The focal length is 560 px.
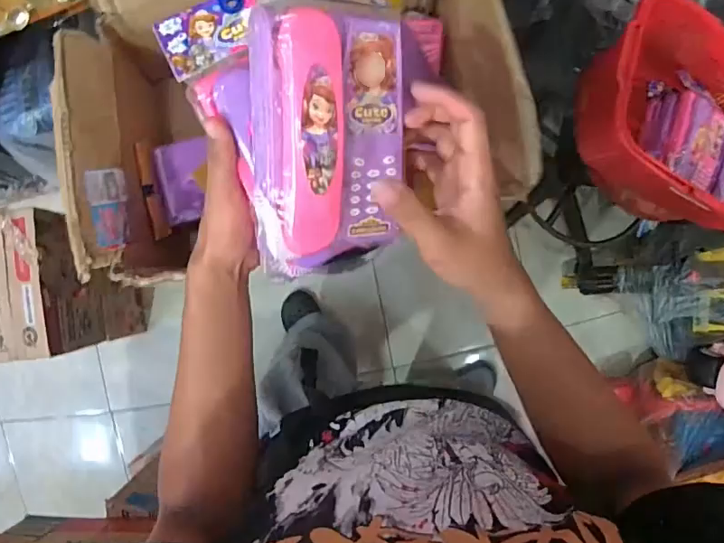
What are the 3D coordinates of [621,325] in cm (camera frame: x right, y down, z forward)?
(74.5, 16.4, 147.8)

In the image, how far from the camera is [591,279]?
138.5 centimetres

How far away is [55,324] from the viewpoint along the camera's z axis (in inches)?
36.13

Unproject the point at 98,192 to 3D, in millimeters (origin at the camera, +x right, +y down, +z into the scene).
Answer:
(-273, -80, 529)

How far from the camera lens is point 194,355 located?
16.17 inches

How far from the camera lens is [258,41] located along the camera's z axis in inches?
12.61

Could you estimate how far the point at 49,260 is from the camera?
905 mm

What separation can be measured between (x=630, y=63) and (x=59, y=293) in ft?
3.38

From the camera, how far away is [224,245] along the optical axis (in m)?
0.40

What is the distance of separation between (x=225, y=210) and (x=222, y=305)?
76mm

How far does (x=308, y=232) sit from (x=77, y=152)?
1.044ft

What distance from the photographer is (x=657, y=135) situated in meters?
0.81

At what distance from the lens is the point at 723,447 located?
1124 mm

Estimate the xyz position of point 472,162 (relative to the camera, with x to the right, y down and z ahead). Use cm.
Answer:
(7.3, -7.0, 35.5)

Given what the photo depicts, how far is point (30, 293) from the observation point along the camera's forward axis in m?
0.88
